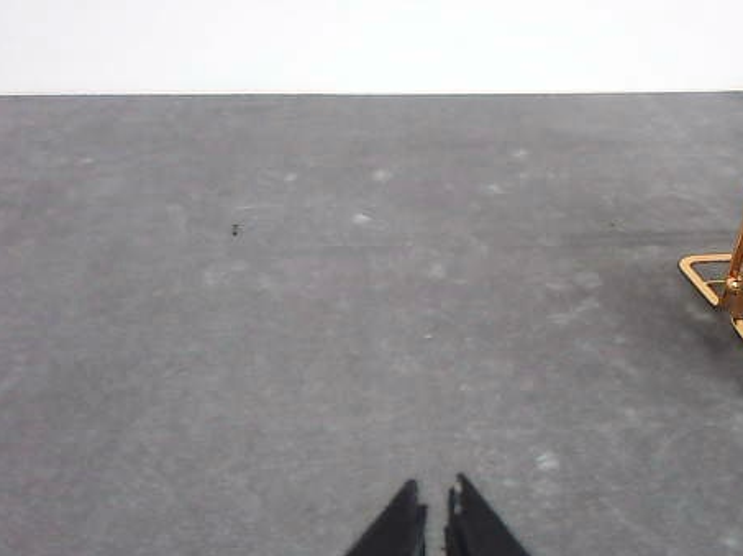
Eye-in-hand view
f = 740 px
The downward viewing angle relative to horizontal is 30°.
